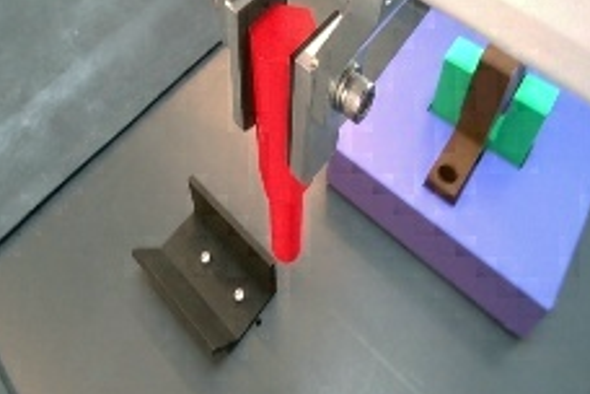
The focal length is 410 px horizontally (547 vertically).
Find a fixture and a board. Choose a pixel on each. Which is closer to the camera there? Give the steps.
Fixture: at (208, 273), depth ≈ 42.6 cm
Board: at (495, 234), depth ≈ 37.3 cm
Comparison: 37.3 < 42.6
Closer to the camera: board
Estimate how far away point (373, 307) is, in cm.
40.7
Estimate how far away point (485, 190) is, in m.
0.40
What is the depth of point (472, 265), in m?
0.38
